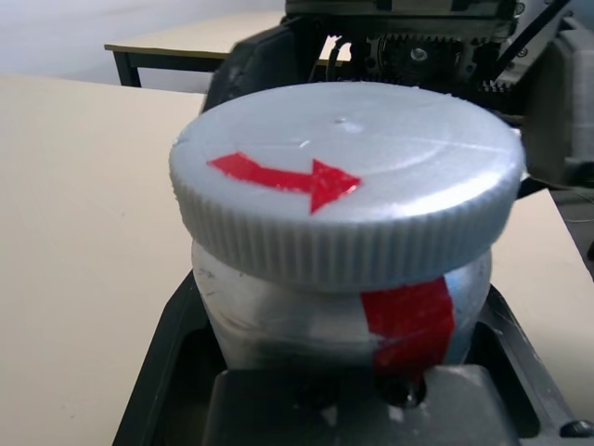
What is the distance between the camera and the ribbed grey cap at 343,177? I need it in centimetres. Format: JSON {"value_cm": 5.9}
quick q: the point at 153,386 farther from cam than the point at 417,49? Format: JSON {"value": false}
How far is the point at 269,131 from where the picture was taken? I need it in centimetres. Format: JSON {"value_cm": 7.3}
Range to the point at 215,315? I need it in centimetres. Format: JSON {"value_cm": 7.2}
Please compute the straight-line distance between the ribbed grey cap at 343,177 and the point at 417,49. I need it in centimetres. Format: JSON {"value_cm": 10.7}
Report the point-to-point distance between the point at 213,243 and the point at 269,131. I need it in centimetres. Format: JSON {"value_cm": 2.6}
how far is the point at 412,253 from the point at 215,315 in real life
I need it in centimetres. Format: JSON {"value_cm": 4.0}
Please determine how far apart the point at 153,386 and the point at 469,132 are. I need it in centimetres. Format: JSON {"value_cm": 7.7}
